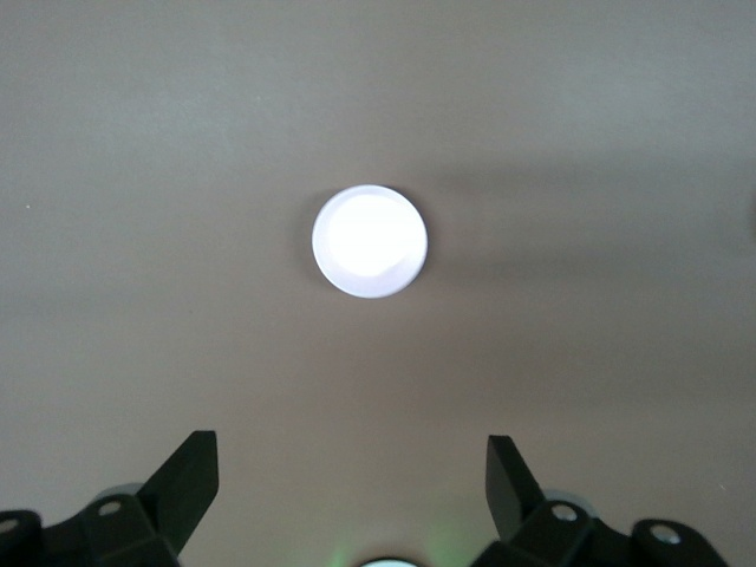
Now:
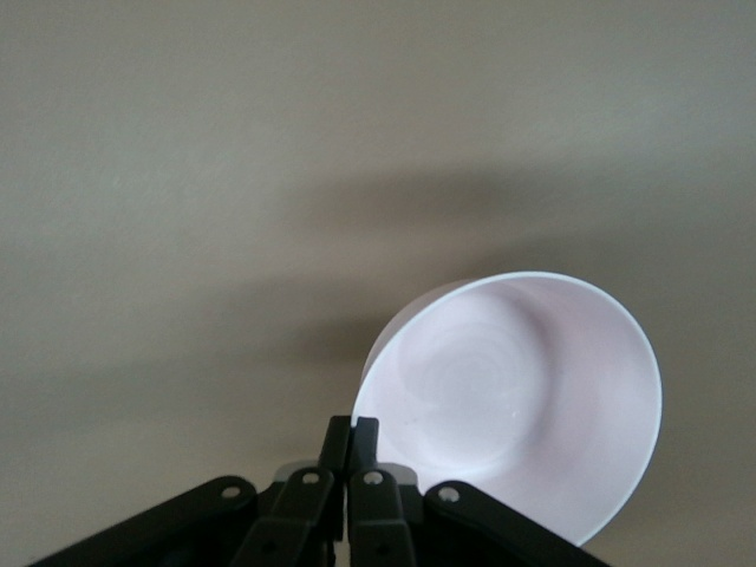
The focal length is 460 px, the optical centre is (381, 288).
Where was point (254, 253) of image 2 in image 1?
[331, 149]
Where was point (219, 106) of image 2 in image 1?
[320, 64]
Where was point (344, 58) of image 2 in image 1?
[390, 41]
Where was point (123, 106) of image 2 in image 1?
[269, 61]
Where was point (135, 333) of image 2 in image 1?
[263, 189]
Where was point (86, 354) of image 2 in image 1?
[236, 199]
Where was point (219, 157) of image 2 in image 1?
[317, 93]
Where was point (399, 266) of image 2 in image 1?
[411, 164]
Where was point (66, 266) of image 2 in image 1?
[231, 148]
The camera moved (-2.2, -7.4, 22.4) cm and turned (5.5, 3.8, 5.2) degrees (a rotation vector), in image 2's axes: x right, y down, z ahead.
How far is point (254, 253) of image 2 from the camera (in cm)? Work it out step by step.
Same point in image 1: (331, 149)
Lens distortion: small
With the camera's turn undone = (331, 149) rotated by (-5.5, -3.8, -5.2) degrees = (291, 201)
Shift in y = 201 - 253 = -52 px
Pixels from centre = 201 - 288 = -87 px
Depth = (focal length * move down - pixels from centre * move ahead) / shift = (460 * (-7.4) - (-87) * 22.4) / (-52) = (-3404 - (-1948.8)) / (-52) = -1455.2 / (-52) = 28.0 cm
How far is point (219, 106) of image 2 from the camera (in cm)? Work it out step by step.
Same point in image 1: (320, 64)
Lens distortion: small
With the camera's turn undone = (320, 64) rotated by (-5.5, -3.8, -5.2) degrees = (274, 121)
Shift in x = 274 - 219 = 55 px
Pixels from centre = 274 - 381 = -107 px
Depth = (focal length * move right - pixels from centre * move ahead) / shift = (460 * (-2.2) - (-107) * 22.4) / 55 = (-1012 - (-2396.8)) / 55 = 1384.8 / 55 = 25.2 cm
